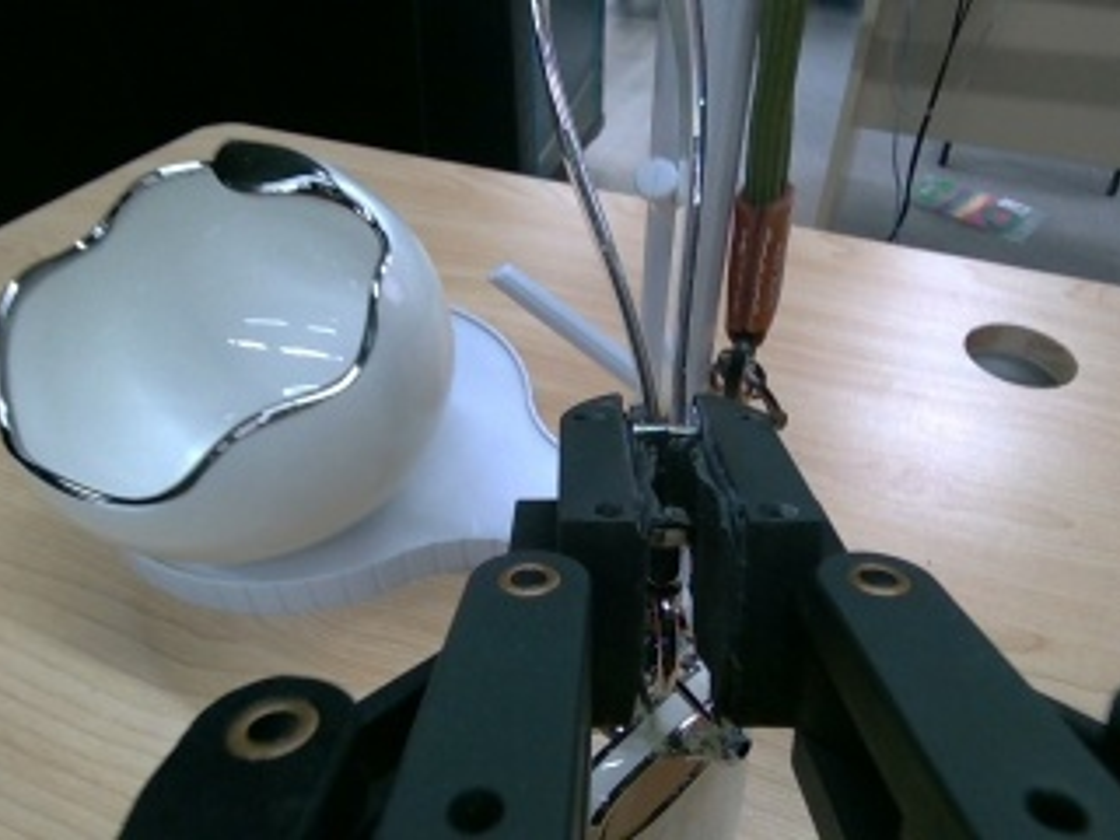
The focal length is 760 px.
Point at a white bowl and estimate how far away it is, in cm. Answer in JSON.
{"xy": [218, 344], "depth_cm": 27.4}
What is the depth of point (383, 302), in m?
0.206
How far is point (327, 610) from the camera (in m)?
0.249
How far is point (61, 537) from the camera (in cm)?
27.1
